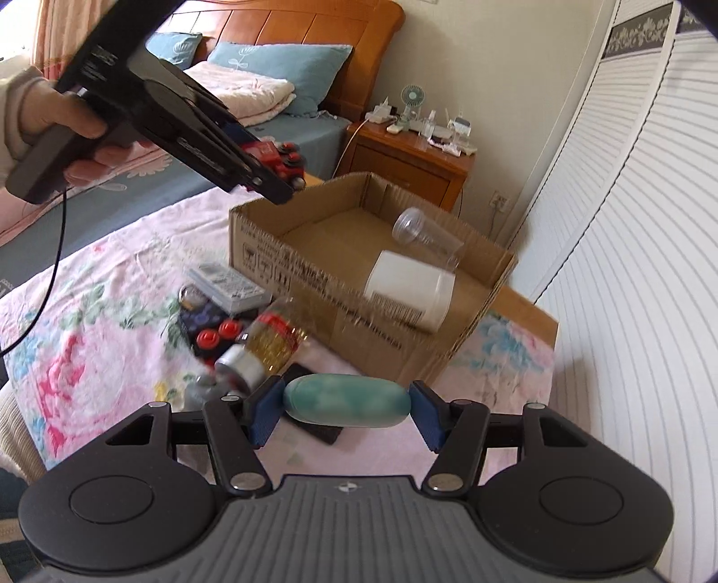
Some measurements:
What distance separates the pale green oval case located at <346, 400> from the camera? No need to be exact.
12cm from the camera.

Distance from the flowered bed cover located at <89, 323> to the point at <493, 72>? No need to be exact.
Just about 156cm.

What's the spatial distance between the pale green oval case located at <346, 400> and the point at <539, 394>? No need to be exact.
Close to 31cm.

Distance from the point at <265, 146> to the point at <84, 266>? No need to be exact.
approx 28cm

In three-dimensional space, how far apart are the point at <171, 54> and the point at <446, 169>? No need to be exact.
Straight line: 157cm.

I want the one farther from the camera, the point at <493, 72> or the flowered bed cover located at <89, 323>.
The point at <493, 72>, it's more distant.

